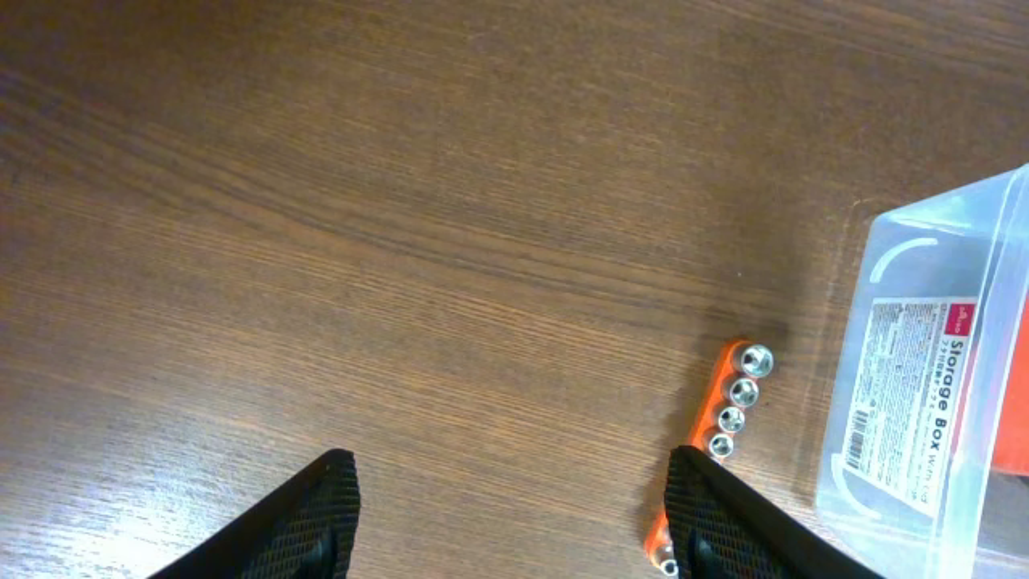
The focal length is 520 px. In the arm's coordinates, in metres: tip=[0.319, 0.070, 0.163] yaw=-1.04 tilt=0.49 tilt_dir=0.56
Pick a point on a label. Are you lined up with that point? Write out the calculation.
Label: pixel (906, 399)
Where the gripper would land: (518, 368)
Error right in the image ≈ 0.172 m
Error up in the image ≈ -0.008 m
Image right, in the arm's axes = (cos(yaw), sin(yaw)) = (cos(-1.04), sin(-1.04)) = (0.506, -0.862)
Image up, in the arm's axes = (-sin(yaw), cos(yaw)) = (0.862, 0.506)
Move = error right · image right + error up · image up = 0.172 · (0.506, -0.862) + (-0.008) · (0.862, 0.506) = (0.080, -0.152) m
Target = tip + move = (0.319, 0.070) + (0.080, -0.152) = (0.399, -0.082) m
Distance to move = √(0.080² + (-0.152)²) = 0.172 m
Lined up (within 0.02 m)? 0.172 ≥ 0.02, so no
